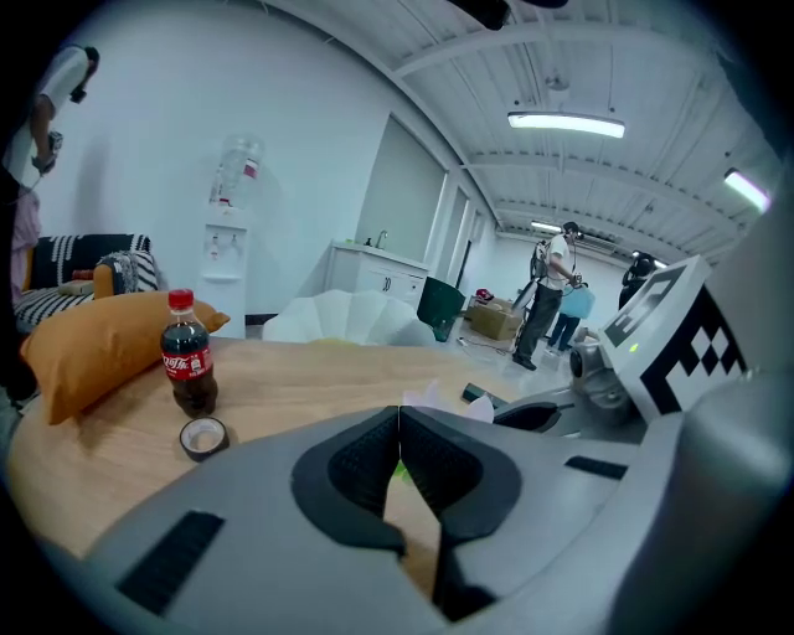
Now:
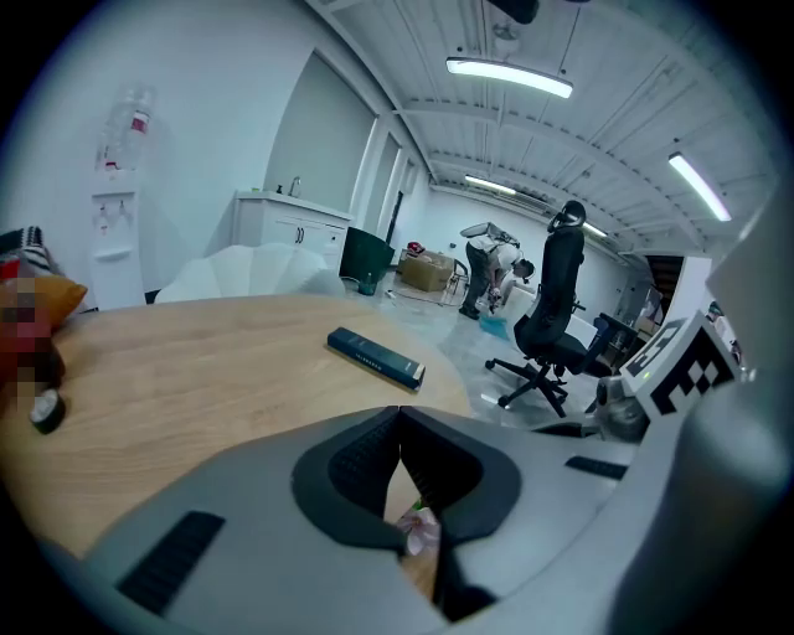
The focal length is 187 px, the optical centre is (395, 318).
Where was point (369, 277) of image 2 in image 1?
[442, 324]
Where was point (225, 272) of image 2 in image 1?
[326, 312]
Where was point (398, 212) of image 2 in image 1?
[467, 260]
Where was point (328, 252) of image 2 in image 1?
[408, 299]
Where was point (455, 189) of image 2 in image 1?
[522, 234]
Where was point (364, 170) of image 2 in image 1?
[437, 222]
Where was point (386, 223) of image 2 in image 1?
[456, 271]
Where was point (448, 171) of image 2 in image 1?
[514, 218]
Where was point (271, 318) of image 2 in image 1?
[409, 369]
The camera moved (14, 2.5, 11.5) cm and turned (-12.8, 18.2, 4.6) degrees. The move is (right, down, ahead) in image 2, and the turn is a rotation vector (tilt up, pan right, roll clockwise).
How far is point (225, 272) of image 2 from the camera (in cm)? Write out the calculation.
In image 1: (326, 312)
Lens distortion: too large to triangulate
Depth ≈ 75.6 cm
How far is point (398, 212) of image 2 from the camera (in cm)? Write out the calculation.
In image 1: (467, 260)
Lens distortion: too large to triangulate
Depth ≈ 386.2 cm
